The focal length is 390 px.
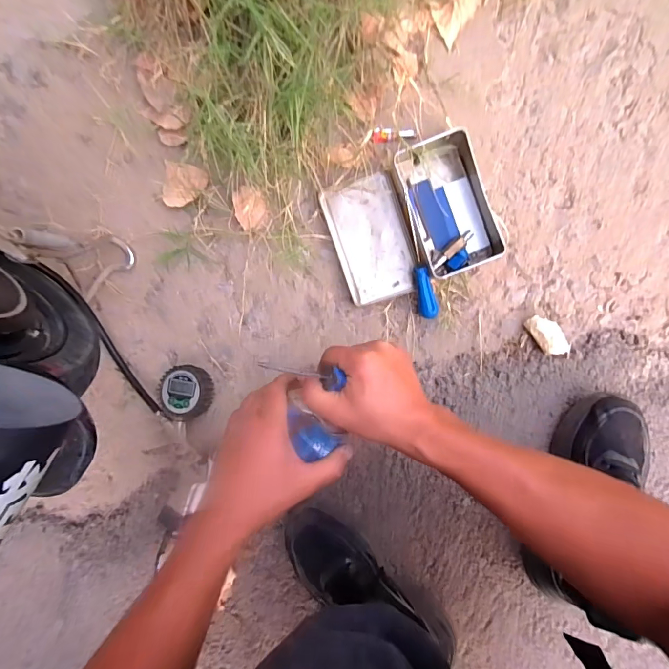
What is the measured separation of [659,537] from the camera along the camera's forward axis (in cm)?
25.8

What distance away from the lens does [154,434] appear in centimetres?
57.8

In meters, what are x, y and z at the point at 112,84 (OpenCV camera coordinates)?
(-0.300, -0.337, 0.524)

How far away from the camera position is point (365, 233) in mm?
549

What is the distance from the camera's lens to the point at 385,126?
52.5 centimetres

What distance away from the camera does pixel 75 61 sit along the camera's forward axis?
0.527 m

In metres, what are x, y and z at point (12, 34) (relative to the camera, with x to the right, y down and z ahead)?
(-0.442, -0.412, 0.534)

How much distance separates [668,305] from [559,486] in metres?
0.426

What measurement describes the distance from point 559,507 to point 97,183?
670 mm

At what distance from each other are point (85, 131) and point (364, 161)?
39.4cm

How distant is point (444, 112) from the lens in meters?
0.531

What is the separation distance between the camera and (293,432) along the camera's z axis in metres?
0.346

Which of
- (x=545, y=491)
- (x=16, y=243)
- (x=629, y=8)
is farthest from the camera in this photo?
(x=629, y=8)

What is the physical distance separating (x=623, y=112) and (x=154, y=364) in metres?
0.742

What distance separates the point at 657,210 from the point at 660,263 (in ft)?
0.243

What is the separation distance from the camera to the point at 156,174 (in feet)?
1.784

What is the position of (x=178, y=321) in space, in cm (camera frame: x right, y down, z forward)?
(-22.7, -2.0, 56.5)

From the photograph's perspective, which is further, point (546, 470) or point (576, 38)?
point (576, 38)

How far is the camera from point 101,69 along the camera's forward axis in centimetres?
52.4

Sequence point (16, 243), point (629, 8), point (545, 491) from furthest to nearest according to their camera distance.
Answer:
point (629, 8) → point (16, 243) → point (545, 491)

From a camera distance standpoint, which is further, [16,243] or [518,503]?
[16,243]

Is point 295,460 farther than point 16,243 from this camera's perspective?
No

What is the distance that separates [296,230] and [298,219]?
15 millimetres
